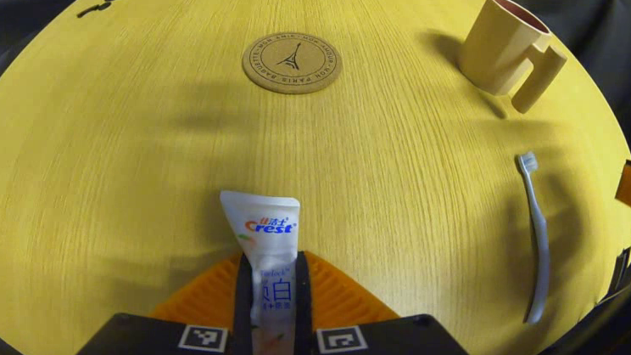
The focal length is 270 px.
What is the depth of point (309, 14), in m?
0.300
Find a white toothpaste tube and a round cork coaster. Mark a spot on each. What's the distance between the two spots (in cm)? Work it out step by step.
White toothpaste tube: at (264, 216), depth ≈ 12.3 cm
Round cork coaster: at (290, 59), depth ≈ 24.5 cm
Offset across the image ≈ 12.7 cm
Depth offset = 24.5 - 12.3 = 12.2 cm
Total distance = √(offset across the image² + depth offset²) = √(12.7² + 12.2²) = 17.6 cm
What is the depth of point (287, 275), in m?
0.117
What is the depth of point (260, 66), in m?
0.239
